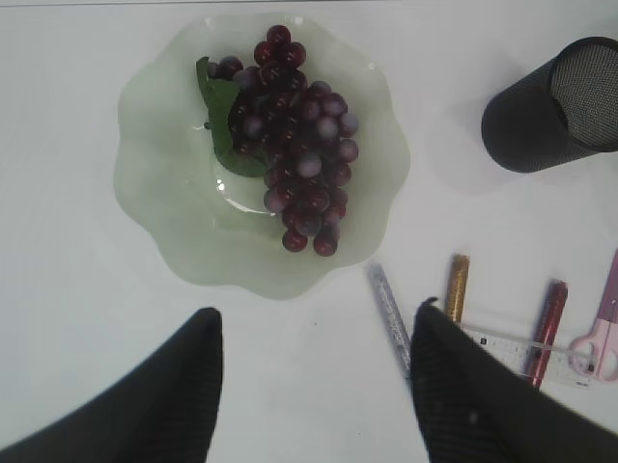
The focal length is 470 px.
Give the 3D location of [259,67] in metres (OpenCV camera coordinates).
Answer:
(-0.039, -0.116, 0.370)

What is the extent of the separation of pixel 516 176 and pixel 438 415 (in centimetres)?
37.6

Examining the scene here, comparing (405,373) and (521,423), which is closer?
(521,423)

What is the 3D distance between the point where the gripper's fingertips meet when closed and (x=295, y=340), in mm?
286

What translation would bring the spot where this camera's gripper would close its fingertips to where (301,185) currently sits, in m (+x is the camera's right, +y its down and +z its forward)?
(-0.007, -0.053, 0.209)

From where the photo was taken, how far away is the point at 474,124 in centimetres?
43.0

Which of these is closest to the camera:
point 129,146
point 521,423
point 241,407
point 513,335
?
point 521,423

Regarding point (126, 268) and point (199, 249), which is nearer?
point (199, 249)

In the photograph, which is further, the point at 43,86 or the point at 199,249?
the point at 43,86

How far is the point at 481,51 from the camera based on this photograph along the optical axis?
1.430 ft

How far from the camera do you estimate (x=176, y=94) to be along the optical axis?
365 millimetres

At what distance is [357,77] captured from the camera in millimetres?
366

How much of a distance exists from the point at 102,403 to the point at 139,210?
0.933 ft

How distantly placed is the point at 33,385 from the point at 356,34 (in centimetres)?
39.5

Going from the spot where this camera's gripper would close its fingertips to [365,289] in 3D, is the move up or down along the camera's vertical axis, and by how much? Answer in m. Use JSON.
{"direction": "down", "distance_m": 0.032}

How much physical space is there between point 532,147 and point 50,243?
390mm

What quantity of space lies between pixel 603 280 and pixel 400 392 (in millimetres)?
210

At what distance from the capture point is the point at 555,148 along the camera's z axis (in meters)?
0.35

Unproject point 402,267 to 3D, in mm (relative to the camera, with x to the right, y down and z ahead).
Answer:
(81, 45, 412)

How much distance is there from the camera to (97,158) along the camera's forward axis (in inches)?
15.53

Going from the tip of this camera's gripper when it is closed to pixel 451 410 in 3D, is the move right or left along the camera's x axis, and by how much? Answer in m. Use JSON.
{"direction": "right", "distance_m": 0.025}

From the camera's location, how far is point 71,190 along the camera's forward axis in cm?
39.1

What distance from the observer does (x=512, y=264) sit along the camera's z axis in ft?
1.39

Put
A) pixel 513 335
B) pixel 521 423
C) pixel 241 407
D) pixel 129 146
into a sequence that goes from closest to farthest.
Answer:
1. pixel 521 423
2. pixel 129 146
3. pixel 241 407
4. pixel 513 335

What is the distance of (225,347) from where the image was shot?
391 millimetres

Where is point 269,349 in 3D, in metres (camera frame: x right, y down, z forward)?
(-0.033, 0.111, 0.394)
